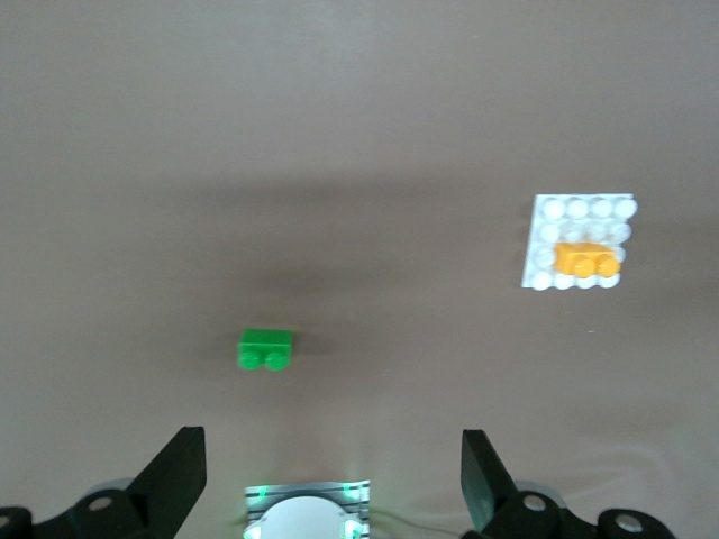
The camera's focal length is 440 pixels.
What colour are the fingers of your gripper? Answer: Black
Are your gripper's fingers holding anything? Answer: No, your fingers are open with nothing between them.
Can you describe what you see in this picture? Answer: Your open black gripper is above a plain grey-brown surface with a green toy brick on the left and an orange brick on a white studded plate on the right.
How far into the scene is the block near column 586, row 259, counting from the camera in mm? Answer in a sentence. Answer: I'd estimate 549 millimetres.
How wide does the hand have to open to take the block near column 586, row 259 in mm? Tell me briefly. Answer: roughly 48 millimetres
